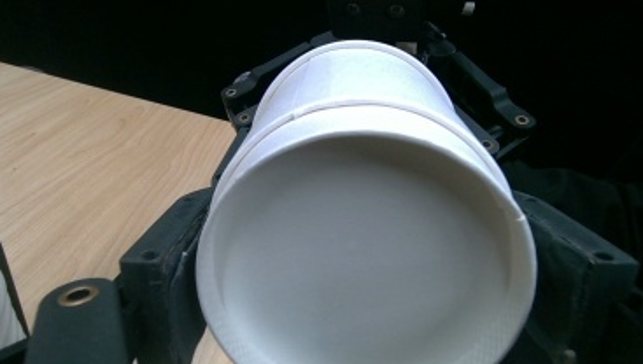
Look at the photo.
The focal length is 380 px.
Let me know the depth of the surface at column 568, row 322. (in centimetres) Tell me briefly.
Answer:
7.0 cm or so.
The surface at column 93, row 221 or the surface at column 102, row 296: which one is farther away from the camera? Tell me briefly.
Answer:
The surface at column 93, row 221 is deeper.
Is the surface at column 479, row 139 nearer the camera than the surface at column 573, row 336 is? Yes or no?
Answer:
No.
